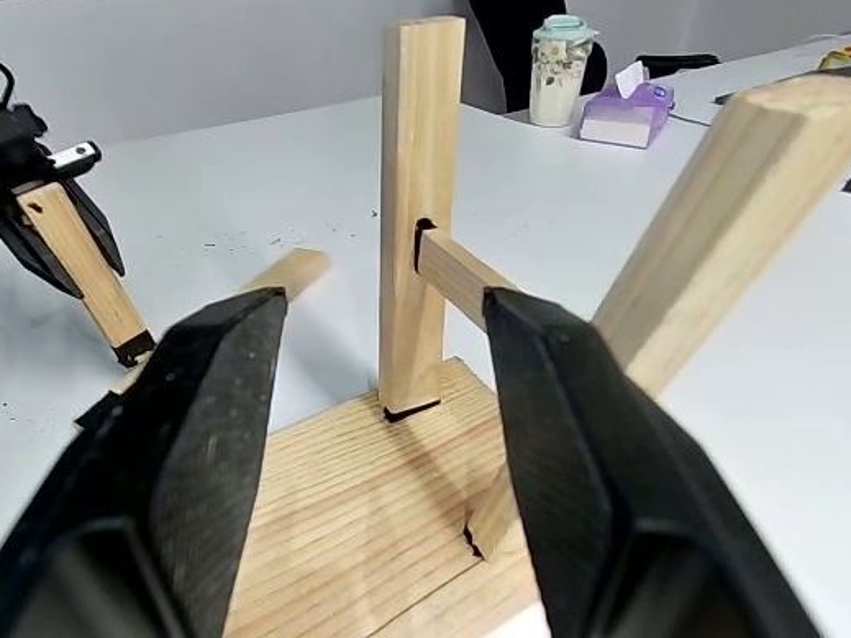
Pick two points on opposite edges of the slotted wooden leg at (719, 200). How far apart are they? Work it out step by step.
Real size ~ 2.9 cm
Endpoints: (684, 171), (778, 250)
Size in pixels = sqrt((778 - 684)**2 + (250 - 171)**2) = 123 px
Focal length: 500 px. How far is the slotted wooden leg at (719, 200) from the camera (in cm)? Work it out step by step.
Distance from the camera = focal length * real size / size in pixels = 500 * 2.9 / 123 = 11.8 cm
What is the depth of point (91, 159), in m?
0.329
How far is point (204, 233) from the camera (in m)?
0.527
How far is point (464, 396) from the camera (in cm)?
29.6
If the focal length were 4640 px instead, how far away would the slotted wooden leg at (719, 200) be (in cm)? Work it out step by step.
Distance from the camera = focal length * real size / size in pixels = 4640 * 2.9 / 123 = 109.4 cm
